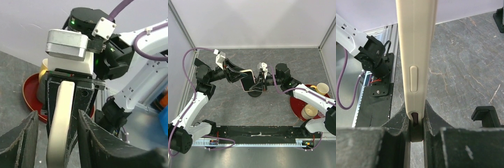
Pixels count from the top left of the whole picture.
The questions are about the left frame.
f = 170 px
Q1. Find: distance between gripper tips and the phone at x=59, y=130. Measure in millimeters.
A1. 32

